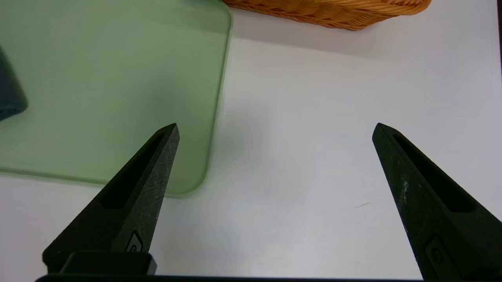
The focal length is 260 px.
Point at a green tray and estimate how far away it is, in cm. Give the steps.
Location: (118, 98)
Opposite edges: (26, 98), (222, 98)
Apparent size = 222 - 26 = 196 px
Actual size ≈ 24.0 cm
Depth = focal length · actual size / apparent size = 260 · 24.0 / 196 = 31.8 cm
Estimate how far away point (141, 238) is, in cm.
7.9
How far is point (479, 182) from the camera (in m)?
0.336
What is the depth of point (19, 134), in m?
0.301
